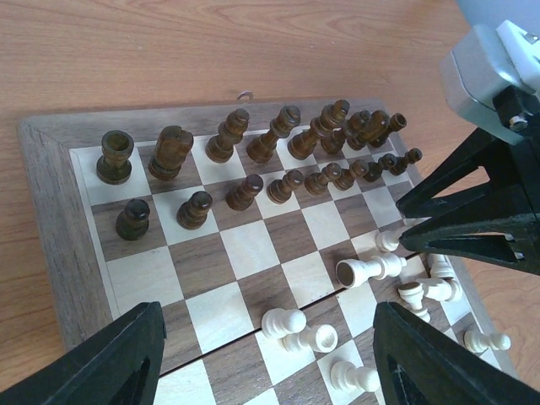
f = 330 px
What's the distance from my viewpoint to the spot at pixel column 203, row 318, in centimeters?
16.9 centimeters or so.
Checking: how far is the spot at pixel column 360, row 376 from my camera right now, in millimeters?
The depth is 173 millimeters.
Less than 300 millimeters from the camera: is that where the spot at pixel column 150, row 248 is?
yes
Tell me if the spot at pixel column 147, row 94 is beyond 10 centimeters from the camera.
yes
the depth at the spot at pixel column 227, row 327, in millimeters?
About 173 millimeters from the camera.
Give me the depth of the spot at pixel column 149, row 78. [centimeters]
It's roughly 23.6 centimeters from the lens.
